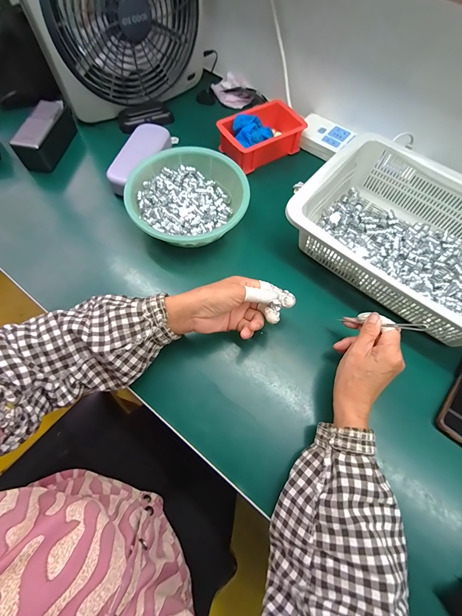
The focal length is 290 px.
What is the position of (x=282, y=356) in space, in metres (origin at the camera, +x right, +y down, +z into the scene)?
(0.072, 0.069, 0.402)

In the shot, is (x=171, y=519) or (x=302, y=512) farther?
(x=171, y=519)

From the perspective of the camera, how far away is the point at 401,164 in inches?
20.50

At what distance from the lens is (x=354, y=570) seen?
0.256 meters

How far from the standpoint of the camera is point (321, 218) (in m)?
0.486

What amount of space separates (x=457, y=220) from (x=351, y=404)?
406 millimetres

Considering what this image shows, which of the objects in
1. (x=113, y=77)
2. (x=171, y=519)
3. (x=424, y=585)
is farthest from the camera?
(x=113, y=77)

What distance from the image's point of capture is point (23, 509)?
0.822 feet

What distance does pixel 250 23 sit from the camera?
60.2cm

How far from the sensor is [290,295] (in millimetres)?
371

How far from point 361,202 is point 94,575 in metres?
0.590

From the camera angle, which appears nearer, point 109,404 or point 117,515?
point 117,515

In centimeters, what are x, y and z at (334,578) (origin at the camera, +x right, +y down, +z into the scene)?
(9.3, 24.4, 25.7)

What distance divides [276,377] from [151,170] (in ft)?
1.266

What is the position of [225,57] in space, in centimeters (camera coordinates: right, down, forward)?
(-1.2, -55.9, 63.8)

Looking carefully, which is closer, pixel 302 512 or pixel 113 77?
pixel 302 512

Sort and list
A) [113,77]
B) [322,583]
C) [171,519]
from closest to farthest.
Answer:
[322,583] < [171,519] < [113,77]

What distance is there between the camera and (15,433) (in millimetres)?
282

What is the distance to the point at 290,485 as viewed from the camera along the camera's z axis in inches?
12.09

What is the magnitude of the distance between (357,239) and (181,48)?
0.524m

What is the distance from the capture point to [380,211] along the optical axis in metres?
0.496

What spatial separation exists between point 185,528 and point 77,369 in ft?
1.134

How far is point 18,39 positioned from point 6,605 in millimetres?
869
